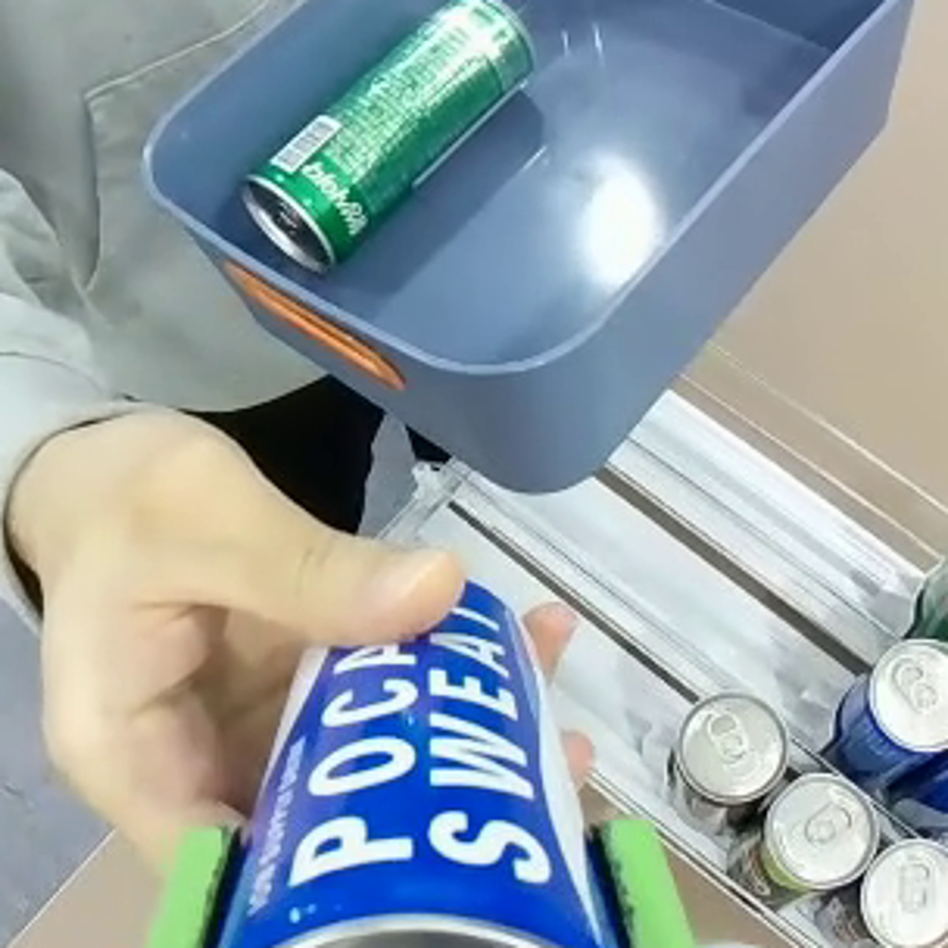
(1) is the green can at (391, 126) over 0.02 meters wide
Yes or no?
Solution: Yes
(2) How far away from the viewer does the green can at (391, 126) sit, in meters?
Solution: Roughly 0.427 meters
